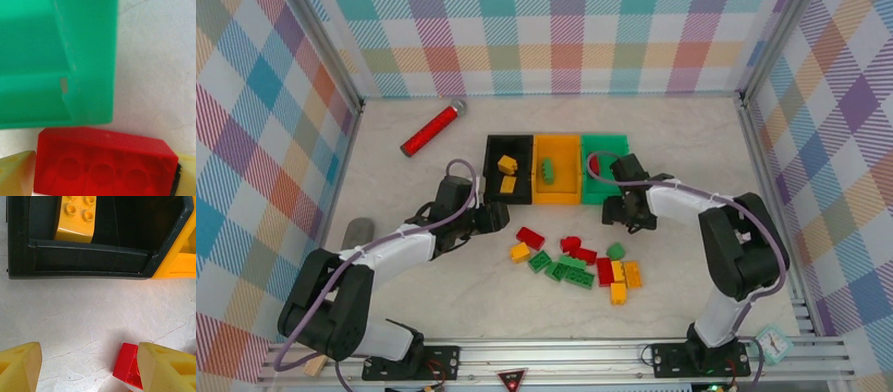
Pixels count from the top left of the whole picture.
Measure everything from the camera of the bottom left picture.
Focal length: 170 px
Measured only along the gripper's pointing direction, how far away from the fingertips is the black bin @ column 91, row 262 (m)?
0.05
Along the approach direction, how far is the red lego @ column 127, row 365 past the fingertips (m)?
0.03
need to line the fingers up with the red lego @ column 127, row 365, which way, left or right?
right
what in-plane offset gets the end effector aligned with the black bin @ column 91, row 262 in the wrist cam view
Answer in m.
right by 0.00 / up by 0.03
